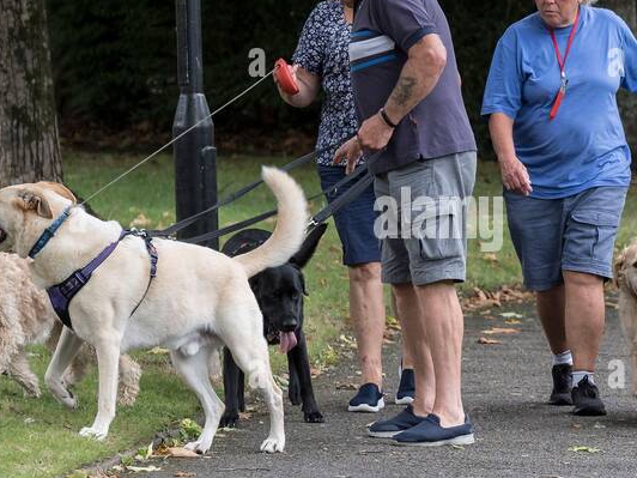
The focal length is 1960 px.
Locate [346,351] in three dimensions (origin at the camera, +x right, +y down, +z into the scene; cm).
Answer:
(17, 70, 1215)

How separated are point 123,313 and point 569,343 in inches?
98.1

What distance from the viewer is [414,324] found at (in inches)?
379

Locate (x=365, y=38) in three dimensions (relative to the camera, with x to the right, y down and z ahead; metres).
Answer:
(0.22, -0.91, 8.90)

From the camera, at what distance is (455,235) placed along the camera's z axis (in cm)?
893

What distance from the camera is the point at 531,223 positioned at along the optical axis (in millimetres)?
10018

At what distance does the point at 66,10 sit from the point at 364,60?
17.3 metres

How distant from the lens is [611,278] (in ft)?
32.6

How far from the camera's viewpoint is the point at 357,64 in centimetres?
897

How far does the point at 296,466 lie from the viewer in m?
8.73

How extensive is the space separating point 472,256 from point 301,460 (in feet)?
23.7

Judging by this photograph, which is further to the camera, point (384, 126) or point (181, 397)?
point (181, 397)

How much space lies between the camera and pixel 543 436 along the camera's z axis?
9.42 m

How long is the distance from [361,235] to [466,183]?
1036 millimetres

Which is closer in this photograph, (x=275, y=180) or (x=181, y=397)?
(x=275, y=180)

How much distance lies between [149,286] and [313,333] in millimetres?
3378

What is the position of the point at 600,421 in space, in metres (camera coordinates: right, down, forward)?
(1.43, 0.92, 9.86)

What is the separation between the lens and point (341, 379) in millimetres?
11219

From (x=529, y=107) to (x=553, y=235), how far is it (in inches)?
26.4

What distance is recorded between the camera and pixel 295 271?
382 inches
